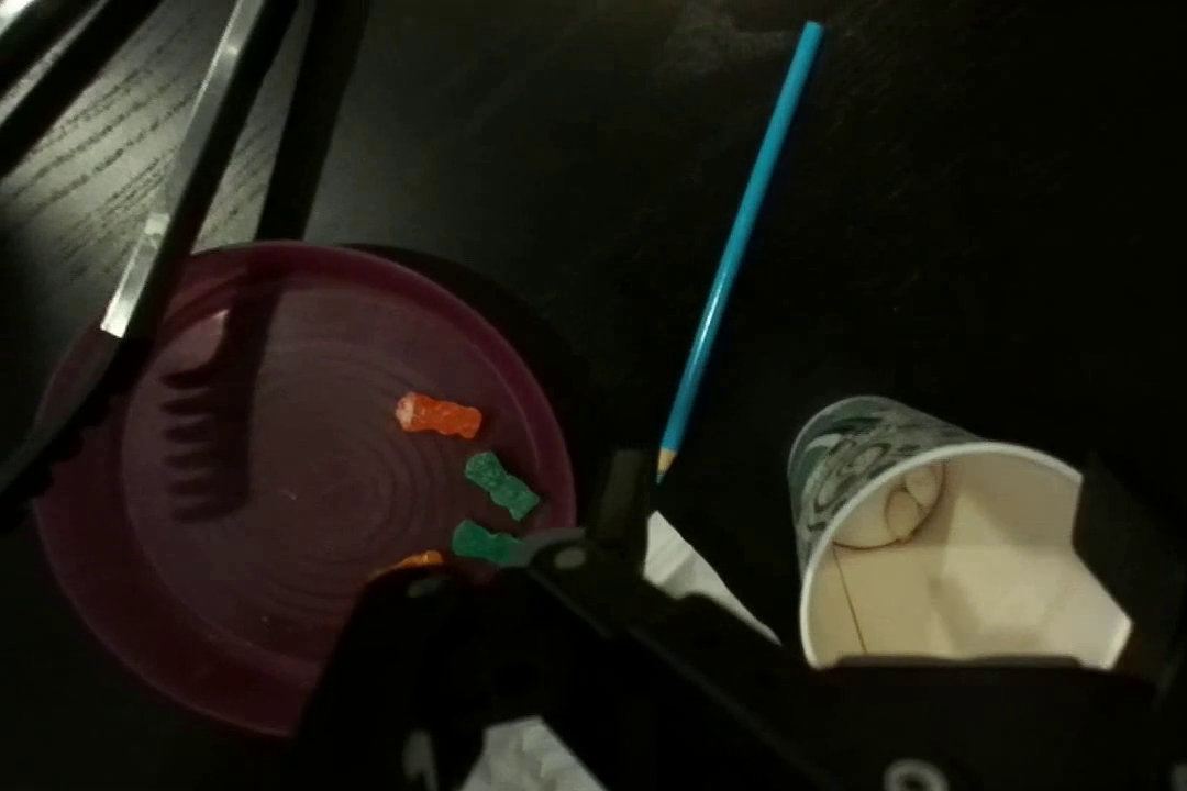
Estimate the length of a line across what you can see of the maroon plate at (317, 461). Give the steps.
Real size: about 18.3 cm
Opposite edges: (79, 615), (484, 316)
Size in the image = sqrt((484 - 79)^2 + (615 - 316)^2) = 503 px
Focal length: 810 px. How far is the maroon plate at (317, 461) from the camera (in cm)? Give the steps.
Distance = focal length * real size / size in the image = 810 * 18.3 / 503 = 29.5 cm
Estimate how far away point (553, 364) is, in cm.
30.2
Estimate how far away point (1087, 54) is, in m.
0.29
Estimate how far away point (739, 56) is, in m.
0.28
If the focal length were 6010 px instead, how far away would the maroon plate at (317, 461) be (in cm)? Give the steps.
Distance = focal length * real size / size in the image = 6010 * 18.3 / 503 = 218.7 cm
